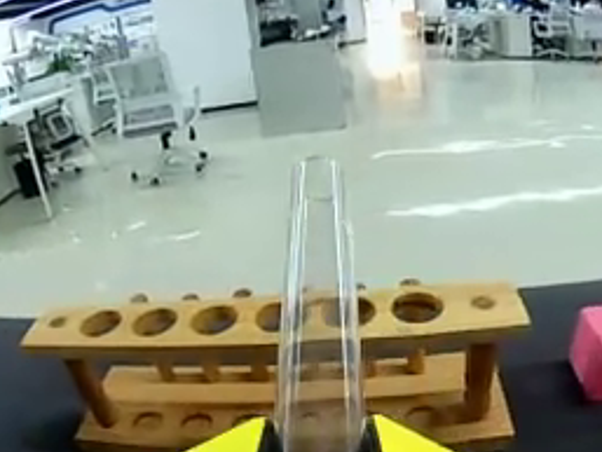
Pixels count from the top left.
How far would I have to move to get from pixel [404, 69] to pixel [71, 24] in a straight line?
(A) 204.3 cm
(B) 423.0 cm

B

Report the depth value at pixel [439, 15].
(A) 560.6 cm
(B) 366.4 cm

A

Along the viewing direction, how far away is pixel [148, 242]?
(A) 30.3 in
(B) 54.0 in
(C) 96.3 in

C

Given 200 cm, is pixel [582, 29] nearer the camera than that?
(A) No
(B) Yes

A

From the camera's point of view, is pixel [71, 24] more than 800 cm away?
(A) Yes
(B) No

B

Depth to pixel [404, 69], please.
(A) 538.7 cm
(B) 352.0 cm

A

